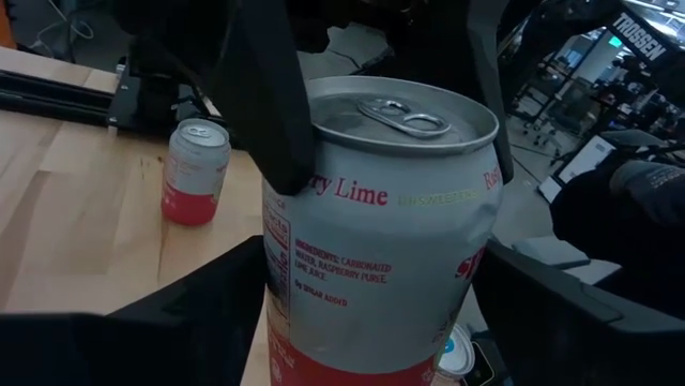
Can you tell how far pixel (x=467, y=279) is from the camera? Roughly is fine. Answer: 86 mm.
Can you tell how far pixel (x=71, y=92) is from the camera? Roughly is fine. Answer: 523 mm.
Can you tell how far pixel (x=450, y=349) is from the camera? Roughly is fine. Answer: 269 mm.
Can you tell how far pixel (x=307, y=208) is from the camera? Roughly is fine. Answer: 74 mm.
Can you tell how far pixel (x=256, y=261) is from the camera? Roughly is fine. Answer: 90 mm.
